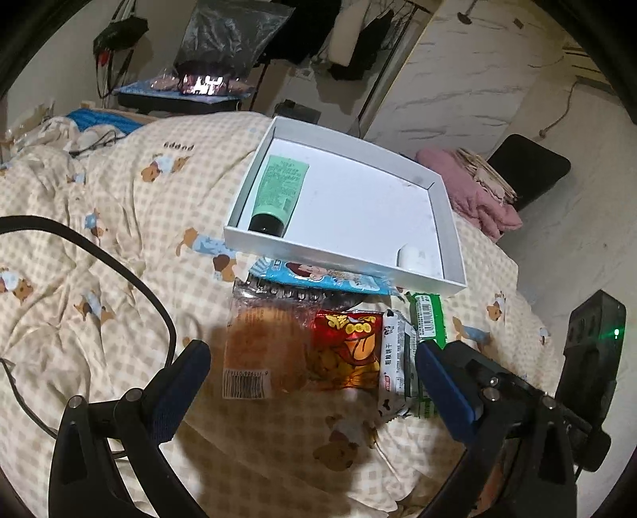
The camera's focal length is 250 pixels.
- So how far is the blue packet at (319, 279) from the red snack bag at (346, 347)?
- 5.9 cm
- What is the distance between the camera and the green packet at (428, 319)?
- 21.9 cm
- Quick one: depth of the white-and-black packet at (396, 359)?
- 17.9 cm
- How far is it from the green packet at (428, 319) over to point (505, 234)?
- 88.7 cm
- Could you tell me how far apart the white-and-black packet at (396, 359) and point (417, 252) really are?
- 12.8 cm
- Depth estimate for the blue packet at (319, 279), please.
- 20.1 cm
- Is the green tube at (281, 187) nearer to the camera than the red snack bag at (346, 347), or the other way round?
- the red snack bag
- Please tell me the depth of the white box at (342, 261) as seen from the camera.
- 21.8 cm
